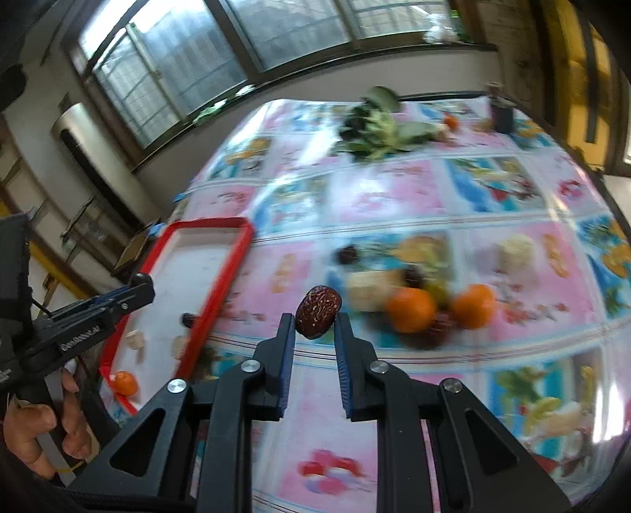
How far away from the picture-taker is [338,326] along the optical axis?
0.354 feet

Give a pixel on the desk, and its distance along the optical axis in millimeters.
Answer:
[394,197], 284 millimeters

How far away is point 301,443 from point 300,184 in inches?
14.02

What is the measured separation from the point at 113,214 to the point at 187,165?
0.74m

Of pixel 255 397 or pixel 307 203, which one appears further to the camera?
pixel 307 203

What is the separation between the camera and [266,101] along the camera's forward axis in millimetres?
1145

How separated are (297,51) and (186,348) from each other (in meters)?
1.54

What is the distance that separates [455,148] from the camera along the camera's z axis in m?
0.31

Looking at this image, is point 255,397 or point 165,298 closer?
point 255,397

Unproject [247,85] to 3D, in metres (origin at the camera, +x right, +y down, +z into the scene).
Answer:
(-0.402, -1.071, 1.171)

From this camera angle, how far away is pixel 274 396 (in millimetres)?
69

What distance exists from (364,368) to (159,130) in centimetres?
225.9

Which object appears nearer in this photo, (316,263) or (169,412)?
(169,412)

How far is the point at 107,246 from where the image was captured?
1331 mm

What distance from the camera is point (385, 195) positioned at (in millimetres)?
291

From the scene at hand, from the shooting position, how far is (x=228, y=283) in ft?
0.92

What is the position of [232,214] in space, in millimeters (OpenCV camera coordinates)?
(-140, -80, 407)

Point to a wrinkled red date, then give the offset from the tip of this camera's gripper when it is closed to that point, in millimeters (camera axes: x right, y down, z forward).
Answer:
[318, 312], offset (2, -10, -7)

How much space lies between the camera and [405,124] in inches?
15.95
